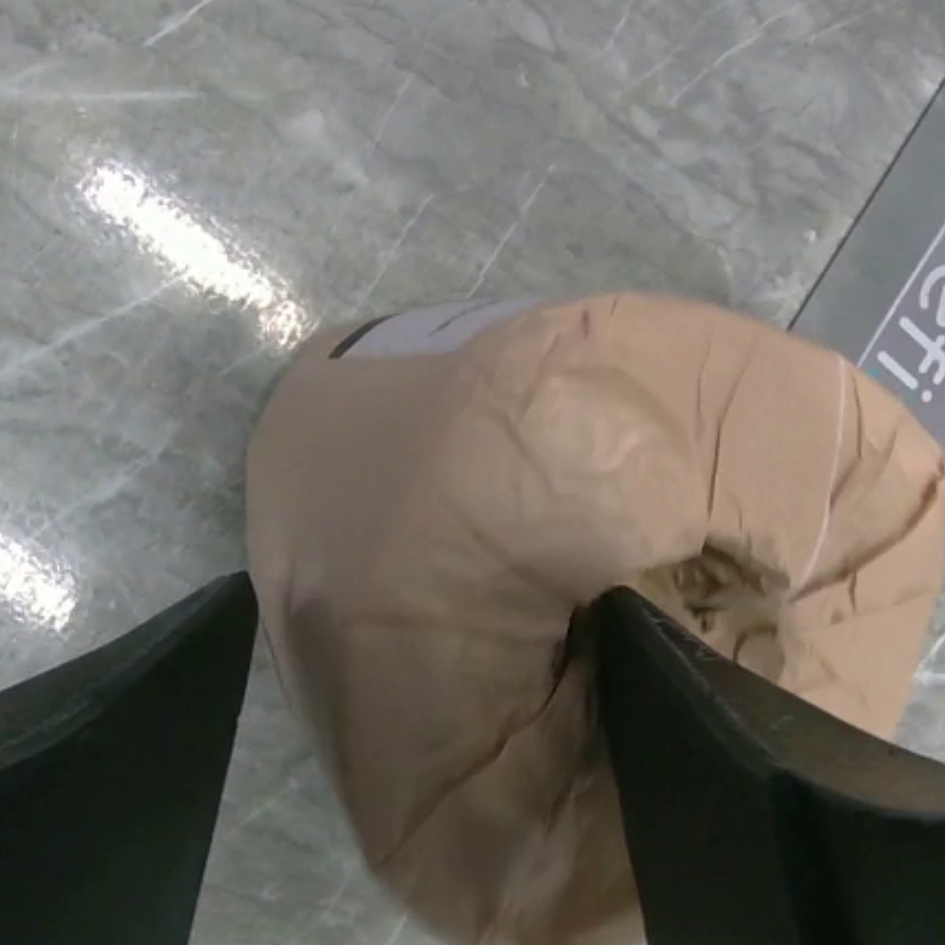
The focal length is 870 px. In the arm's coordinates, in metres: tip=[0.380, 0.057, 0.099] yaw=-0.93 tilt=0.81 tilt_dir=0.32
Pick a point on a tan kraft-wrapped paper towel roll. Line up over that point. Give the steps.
Tan kraft-wrapped paper towel roll: pixel (466, 469)
Spot straight below the gripper: (422, 600)
Gap right in the image: about -0.003 m
Gap up in the image: about 0.026 m
Image right, in the arm's axes = (cos(yaw), sin(yaw)) = (cos(-0.93), sin(-0.93)) = (0.598, -0.802)
Image up, in the arm's axes = (-sin(yaw), cos(yaw)) = (0.802, 0.598)
Move = gap right * image right + gap up * image up = -0.003 * (0.598, -0.802) + 0.026 * (0.802, 0.598) = (0.019, 0.018) m
Goal = tip + move = (0.380, 0.057) + (0.019, 0.018) = (0.399, 0.075) m
Length of the move = sqrt(0.019^2 + 0.018^2) = 0.026 m
Lined up before moving (within 0.02 m)? 0.026 >= 0.02, so no
